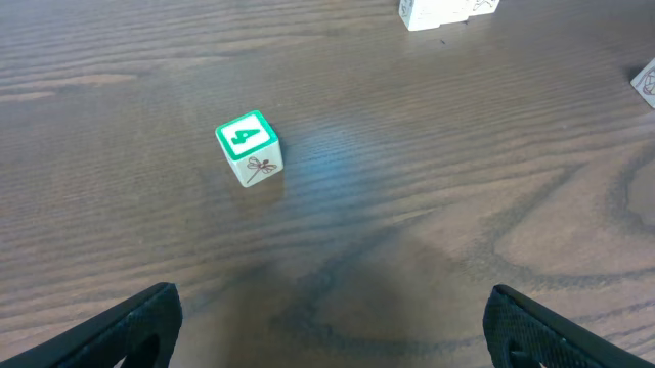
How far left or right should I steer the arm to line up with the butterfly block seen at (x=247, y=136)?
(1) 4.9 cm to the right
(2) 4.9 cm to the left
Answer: 2
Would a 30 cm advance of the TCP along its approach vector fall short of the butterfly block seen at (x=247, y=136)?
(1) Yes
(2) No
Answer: 2
